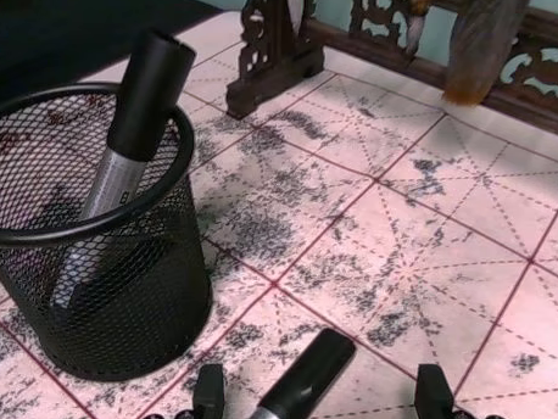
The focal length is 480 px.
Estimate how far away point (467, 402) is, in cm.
20.7
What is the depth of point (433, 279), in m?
0.252
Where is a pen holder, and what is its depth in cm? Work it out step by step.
Pixel: (112, 330)
Endpoints: (10, 103), (197, 336)
Apparent span = √((197 - 10)² + (336 - 103)²) = 299 px
Actual span ≈ 12.7 cm
Depth = focal length · actual span / apparent span = 480 · 12.7 / 299 = 20.4 cm
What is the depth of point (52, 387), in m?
0.208
